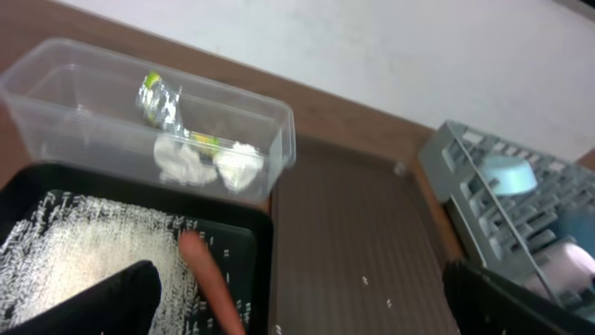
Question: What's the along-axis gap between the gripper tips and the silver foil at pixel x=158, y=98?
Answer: 32.4 cm.

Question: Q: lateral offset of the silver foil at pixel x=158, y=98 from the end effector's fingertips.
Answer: Left by 18.6 cm.

